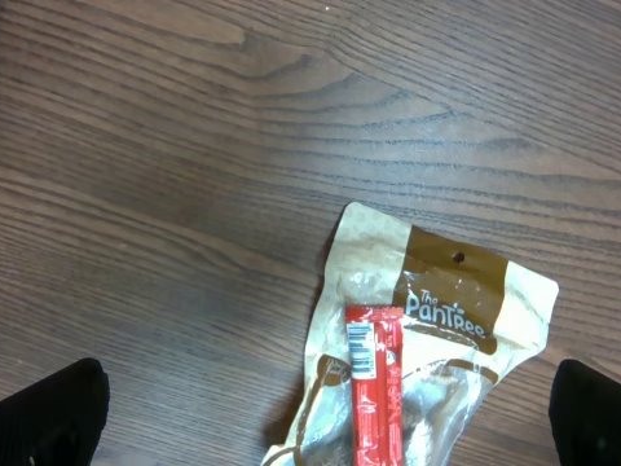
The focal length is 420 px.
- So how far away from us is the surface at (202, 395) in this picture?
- The range from the camera to the surface at (202, 395) is 281 mm.
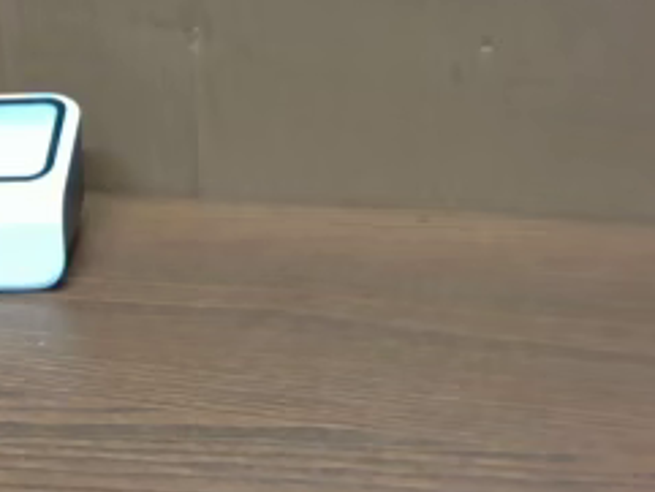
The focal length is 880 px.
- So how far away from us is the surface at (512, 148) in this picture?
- The range from the camera to the surface at (512, 148) is 612 mm.
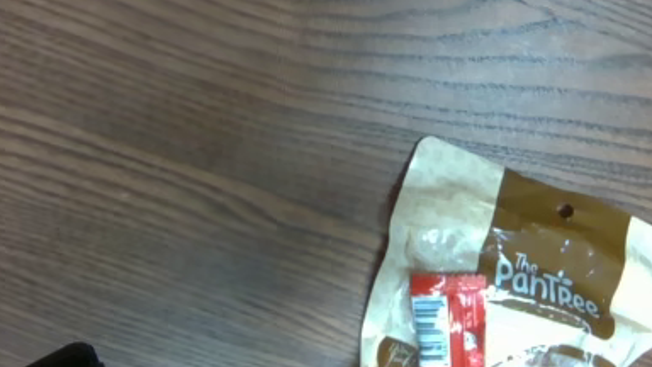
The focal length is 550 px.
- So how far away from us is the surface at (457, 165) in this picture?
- The range from the camera to the surface at (457, 165) is 256 mm.
